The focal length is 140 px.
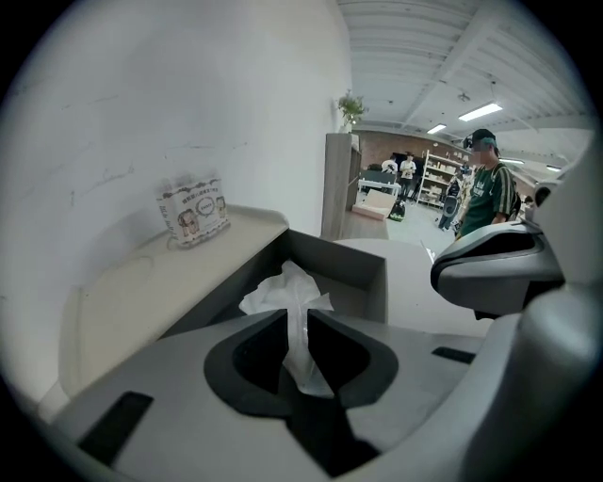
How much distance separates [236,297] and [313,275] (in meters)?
0.099

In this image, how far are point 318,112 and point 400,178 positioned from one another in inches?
189.94

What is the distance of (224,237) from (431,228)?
3893mm

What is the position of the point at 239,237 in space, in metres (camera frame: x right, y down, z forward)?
(-0.065, -0.004, 0.143)

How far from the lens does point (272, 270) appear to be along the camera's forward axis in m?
0.184

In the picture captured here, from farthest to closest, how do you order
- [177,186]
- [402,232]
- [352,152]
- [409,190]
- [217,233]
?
[409,190]
[402,232]
[352,152]
[217,233]
[177,186]

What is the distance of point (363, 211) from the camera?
1.281 meters

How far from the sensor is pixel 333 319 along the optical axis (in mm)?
81

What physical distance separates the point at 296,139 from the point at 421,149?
5338 millimetres

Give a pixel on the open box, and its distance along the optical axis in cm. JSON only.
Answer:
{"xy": [363, 274], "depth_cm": 15.7}

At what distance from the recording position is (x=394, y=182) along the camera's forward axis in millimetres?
2678

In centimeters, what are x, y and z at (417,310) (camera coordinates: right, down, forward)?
(14.9, 8.8, 14.2)

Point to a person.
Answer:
(486,194)

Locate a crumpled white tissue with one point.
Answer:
(287, 297)

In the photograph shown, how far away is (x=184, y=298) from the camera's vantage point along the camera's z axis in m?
0.077

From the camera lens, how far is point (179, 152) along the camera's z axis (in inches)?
5.76

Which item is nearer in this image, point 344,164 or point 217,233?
point 217,233

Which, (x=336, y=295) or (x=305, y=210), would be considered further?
(x=305, y=210)

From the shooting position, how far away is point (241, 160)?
10.05 inches

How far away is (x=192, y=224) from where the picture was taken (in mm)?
119

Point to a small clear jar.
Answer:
[193, 212]
